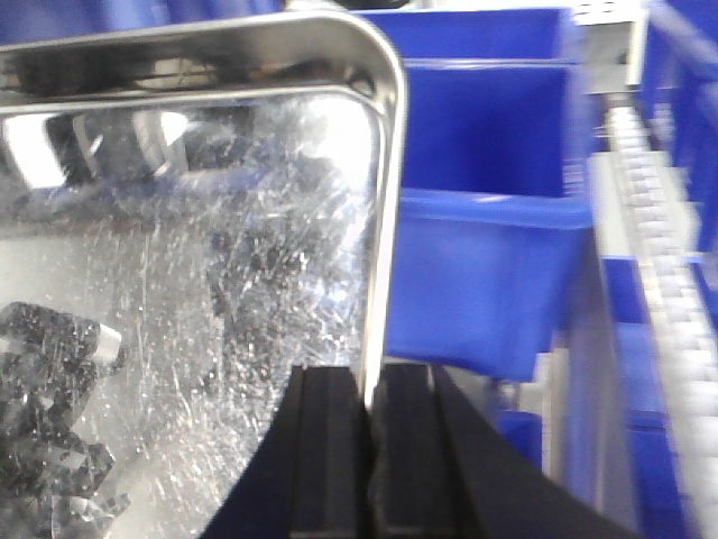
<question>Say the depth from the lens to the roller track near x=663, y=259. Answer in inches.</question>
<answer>The camera is 24.0 in from the roller track near x=663, y=259.</answer>
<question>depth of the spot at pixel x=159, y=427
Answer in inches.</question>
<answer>Looks like 6.3 in.</answer>
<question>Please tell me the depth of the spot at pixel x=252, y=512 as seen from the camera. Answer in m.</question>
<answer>I'd say 0.072 m.</answer>
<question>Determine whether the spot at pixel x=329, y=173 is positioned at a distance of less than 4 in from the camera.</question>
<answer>Nope</answer>
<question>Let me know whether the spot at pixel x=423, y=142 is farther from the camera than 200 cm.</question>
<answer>Nope</answer>
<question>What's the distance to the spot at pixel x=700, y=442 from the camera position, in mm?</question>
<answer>The depth is 422 mm.</answer>
